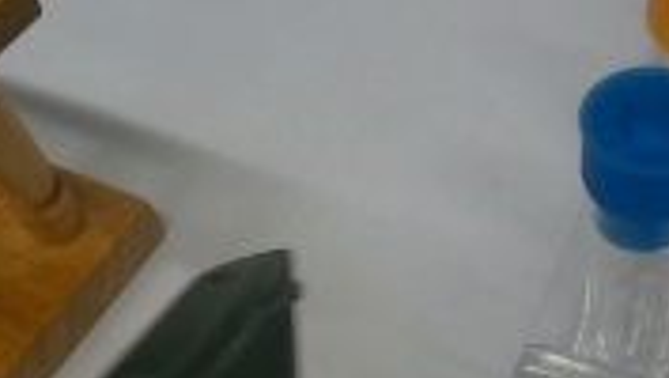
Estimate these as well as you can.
### Which lies at the greater depth: the surface at (292, 85) or the surface at (394, 194)?
In terms of distance to the camera, between the surface at (292, 85) and the surface at (394, 194) the larger belongs to the surface at (292, 85).

### The surface at (24, 175) vs the surface at (421, 85): is the first one nearer the camera?
yes

### Estimate the camera's range to the surface at (394, 190).
Judging by eye, the surface at (394, 190) is 0.242 m from the camera.

### Compare the surface at (13, 17) with the surface at (224, 376): which one is closer to the camera?
The nearer to the camera, of the surface at (13, 17) and the surface at (224, 376), is the surface at (224, 376).

